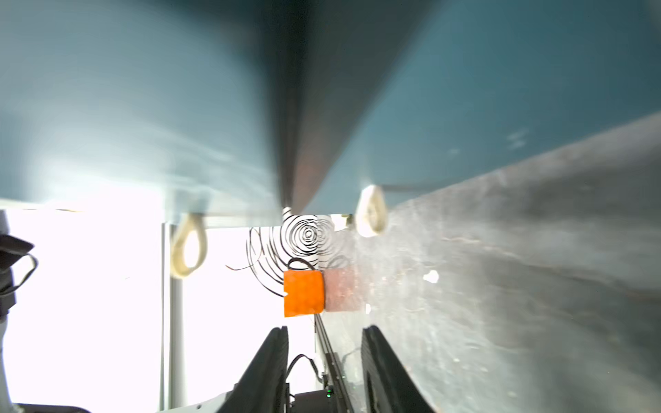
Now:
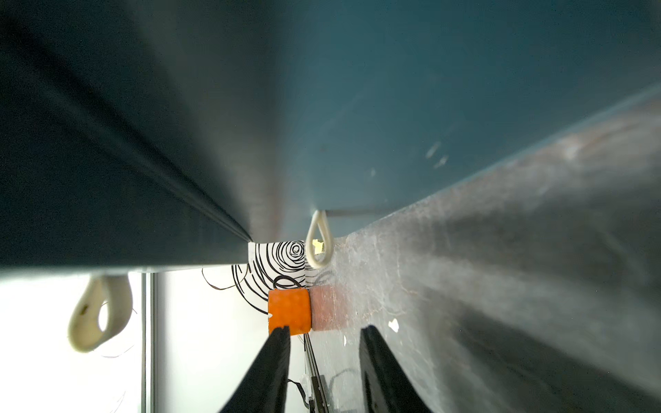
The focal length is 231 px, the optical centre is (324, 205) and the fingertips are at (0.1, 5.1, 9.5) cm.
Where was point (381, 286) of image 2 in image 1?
[417, 243]
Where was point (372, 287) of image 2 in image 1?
[405, 247]
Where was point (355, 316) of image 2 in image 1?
[382, 281]
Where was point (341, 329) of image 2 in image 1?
[363, 300]
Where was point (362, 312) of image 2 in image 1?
[391, 275]
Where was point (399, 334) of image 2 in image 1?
[438, 283]
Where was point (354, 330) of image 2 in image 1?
[381, 296]
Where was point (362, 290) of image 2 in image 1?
[392, 254]
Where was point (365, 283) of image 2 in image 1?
[397, 246]
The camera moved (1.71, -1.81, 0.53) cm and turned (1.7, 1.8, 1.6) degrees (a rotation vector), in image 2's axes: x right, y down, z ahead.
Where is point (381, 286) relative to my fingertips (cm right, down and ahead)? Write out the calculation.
Match in image 1: (417, 243)
Lens distortion: small, but non-square pixels can throw off triangulation
Depth by eye ≈ 12.0 cm
Right of the camera ≈ 3.0 cm
Down from the camera ≈ 3.9 cm
From the fingertips = (right, down, depth) - fingertips = (3.0, 3.9, 12.0) - (0.1, 5.1, 9.5) = (2.9, -1.2, 2.5) cm
Between the fingers? no
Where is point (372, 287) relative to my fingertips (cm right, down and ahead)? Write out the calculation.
Match in image 1: (405, 247)
Lens distortion: small, but non-square pixels can throw off triangulation
Depth by eye ≈ 13.2 cm
Right of the camera ≈ 2.8 cm
Down from the camera ≈ 4.3 cm
From the fingertips = (right, down, depth) - fingertips = (2.8, 4.3, 13.2) - (0.1, 5.1, 9.5) = (2.7, -0.8, 3.7) cm
Between the fingers? no
